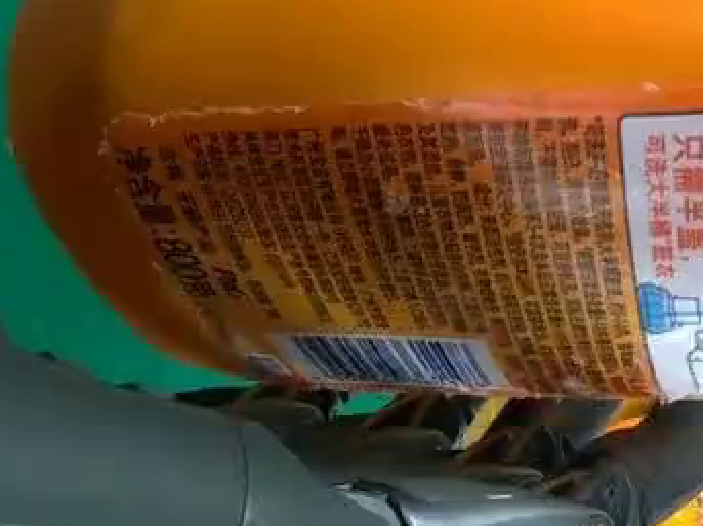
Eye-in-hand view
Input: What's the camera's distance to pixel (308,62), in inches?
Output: 4.0 in
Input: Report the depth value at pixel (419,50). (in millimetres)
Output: 97 mm
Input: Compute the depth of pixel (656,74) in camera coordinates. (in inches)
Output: 3.3 in
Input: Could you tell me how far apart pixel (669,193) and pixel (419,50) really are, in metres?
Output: 0.031 m
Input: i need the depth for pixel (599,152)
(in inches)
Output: 3.6 in
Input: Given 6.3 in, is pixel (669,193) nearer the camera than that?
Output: yep
